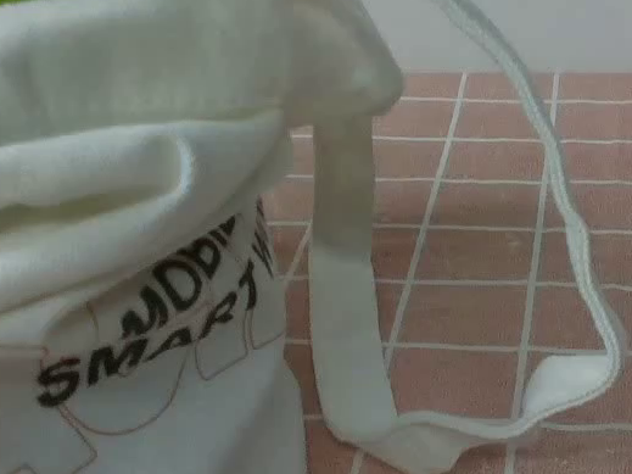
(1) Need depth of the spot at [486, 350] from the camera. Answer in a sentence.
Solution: It's roughly 40.2 cm from the lens.
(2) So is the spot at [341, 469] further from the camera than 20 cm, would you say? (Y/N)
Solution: Y.
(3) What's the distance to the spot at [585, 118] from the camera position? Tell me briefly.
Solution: 54.0 cm, roughly.
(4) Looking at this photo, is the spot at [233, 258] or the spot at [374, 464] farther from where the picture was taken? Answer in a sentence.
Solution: The spot at [374, 464] is the farther one.
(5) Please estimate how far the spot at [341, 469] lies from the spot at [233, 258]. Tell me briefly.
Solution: Roughly 10.7 cm in a straight line.
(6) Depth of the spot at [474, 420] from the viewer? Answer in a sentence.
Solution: The camera is 36.2 cm from the spot at [474, 420].
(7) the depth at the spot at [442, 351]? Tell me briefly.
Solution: Roughly 40.5 cm from the viewpoint.
